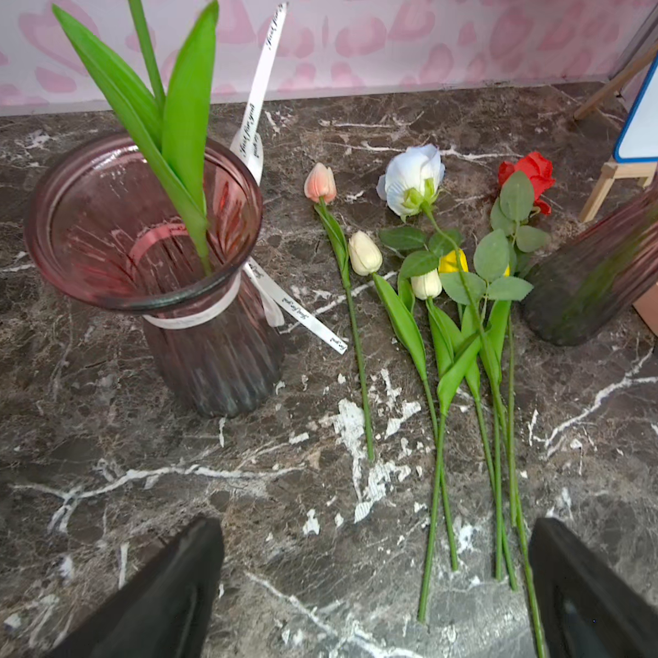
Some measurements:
Q1. If the hand keeps moving straight where it points, how far until the fingertips are level with the slim leaf @ column 187, row 101?
1) 119 millimeters
2) 242 millimeters
3) 1003 millimeters
4) 492 millimeters
A1. 1

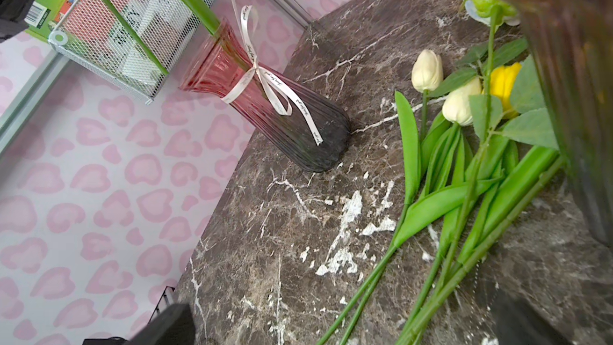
Q2. If the hand keeps moving straight where it points, how far until the fingertips are level with the flower @ column 428, row 64?
1) 1133 millimeters
2) 573 millimeters
3) 290 millimeters
A2. 3

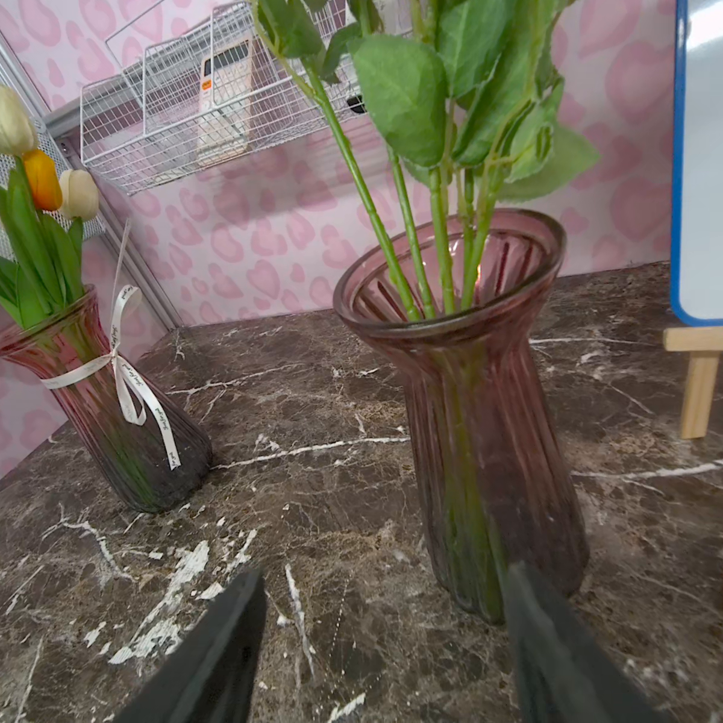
Q3. If the hand keeps moving straight where it points, how far until the fingertips are level with the cream tulip @ column 2, row 116?
1) 282 millimeters
2) 94 millimeters
3) 135 millimeters
4) 195 millimeters
A3. 1

